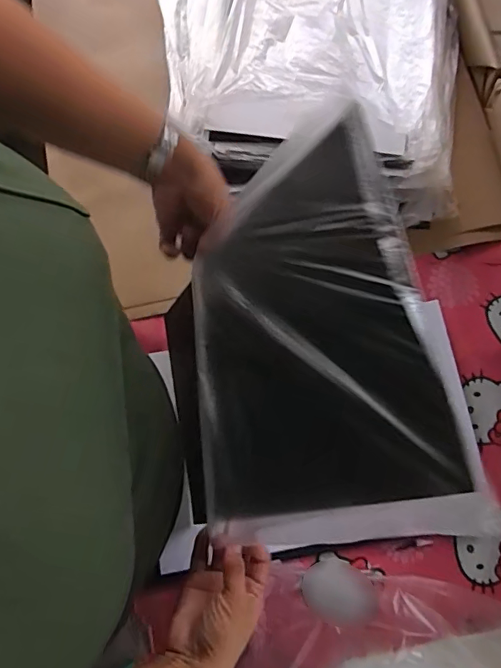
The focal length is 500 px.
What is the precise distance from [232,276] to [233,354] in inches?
2.73

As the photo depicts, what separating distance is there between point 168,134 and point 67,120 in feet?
0.276

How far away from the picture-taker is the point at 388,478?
0.300 metres

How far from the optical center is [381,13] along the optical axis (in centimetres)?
66.7

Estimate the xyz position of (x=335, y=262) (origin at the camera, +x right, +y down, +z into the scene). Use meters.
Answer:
(0.059, -0.049, 0.339)

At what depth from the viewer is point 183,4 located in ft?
2.327

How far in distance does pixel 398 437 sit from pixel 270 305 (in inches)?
6.00

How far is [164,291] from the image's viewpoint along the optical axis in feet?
2.108

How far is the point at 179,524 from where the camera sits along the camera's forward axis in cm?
57.3

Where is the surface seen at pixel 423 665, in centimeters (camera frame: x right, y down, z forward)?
(17.8, 34.0, 49.1)

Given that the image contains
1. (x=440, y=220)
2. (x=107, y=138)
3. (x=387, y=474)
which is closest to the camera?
(x=387, y=474)

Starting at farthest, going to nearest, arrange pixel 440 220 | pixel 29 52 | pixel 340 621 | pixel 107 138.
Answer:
pixel 440 220
pixel 340 621
pixel 107 138
pixel 29 52

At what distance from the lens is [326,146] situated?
346 millimetres

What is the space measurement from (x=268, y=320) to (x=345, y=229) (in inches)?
4.06

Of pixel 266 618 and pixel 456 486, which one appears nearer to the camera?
pixel 456 486

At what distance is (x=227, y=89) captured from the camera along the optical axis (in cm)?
62.4

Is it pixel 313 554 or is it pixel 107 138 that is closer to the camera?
pixel 107 138

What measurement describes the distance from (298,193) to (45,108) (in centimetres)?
22.8

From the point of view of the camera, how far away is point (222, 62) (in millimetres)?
658

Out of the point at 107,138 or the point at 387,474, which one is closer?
the point at 387,474

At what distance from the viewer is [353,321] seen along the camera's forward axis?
324 millimetres

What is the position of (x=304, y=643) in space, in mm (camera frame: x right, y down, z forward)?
(57, 325, 509)

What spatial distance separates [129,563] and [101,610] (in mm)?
27
